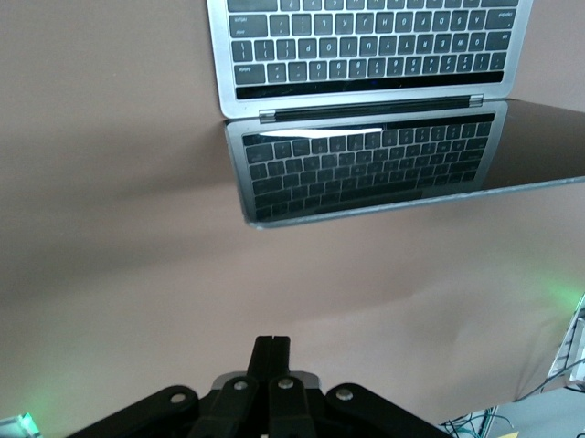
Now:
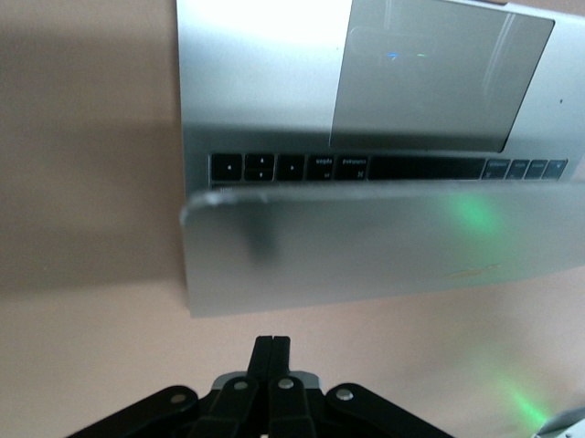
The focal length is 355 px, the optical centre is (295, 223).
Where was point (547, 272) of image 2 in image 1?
[540, 94]
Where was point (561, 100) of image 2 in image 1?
out of view
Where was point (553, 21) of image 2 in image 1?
out of view
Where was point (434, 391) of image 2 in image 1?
[455, 239]
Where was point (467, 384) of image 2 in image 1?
[487, 233]
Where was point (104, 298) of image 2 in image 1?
[156, 104]
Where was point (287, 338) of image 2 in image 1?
on the gripper
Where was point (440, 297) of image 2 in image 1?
hidden
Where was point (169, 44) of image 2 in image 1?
out of view
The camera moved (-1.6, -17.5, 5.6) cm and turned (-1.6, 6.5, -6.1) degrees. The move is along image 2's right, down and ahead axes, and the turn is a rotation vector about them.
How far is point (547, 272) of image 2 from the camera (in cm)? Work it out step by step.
In image 1: (540, 94)
Lens distortion: small
Corrected for the turn = (540, 94) rotated by (1.6, -6.5, 6.1) degrees = (498, 115)
Disparity in y = 115 - 272 = -157 px
Pixels from centre = 115 - 223 = -108 px
Depth = (focal length * move down - pixels from centre * move ahead) / disparity = (355 * (-17.5) - (-108) * 5.6) / (-157) = (-6212.5 - (-604.8)) / (-157) = -5607.7 / (-157) = 35.7 cm
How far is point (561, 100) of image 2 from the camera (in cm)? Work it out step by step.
In image 1: out of view, so can't triangulate
Depth: about 24.6 cm
